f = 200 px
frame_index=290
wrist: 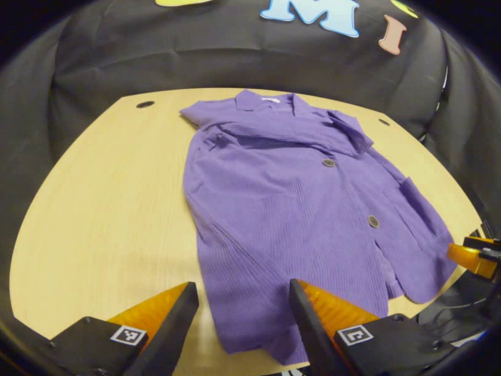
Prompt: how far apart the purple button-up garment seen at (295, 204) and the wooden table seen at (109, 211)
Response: about 250 millimeters

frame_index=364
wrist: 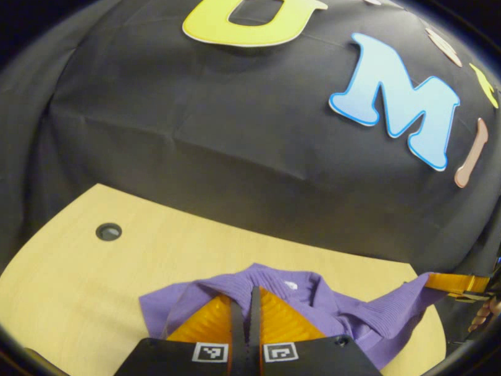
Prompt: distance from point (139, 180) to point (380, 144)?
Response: about 634 millimeters

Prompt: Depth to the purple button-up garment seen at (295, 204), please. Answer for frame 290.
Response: about 249 millimeters

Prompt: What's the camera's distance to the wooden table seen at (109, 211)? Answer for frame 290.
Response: about 215 millimeters

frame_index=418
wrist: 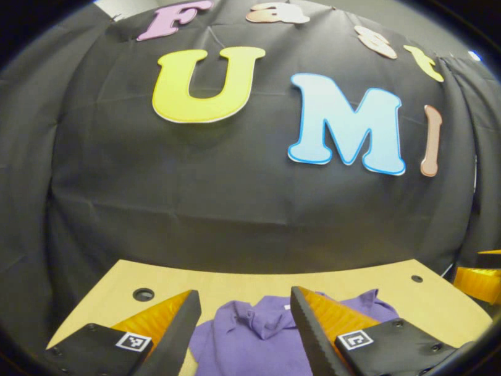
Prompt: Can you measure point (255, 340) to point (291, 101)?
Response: about 683 millimeters

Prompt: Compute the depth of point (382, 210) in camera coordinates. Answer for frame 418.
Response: about 541 millimeters

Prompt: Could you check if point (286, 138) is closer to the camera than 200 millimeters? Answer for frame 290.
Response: no

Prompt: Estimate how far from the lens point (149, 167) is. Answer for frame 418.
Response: about 535 millimeters

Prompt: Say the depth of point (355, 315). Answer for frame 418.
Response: about 77 millimeters

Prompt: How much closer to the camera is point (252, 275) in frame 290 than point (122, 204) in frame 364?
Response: 242 millimeters

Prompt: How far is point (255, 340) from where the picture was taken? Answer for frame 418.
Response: about 270 millimeters

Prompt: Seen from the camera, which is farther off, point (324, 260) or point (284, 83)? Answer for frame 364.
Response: point (324, 260)

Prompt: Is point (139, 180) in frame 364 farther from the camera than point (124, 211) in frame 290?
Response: yes

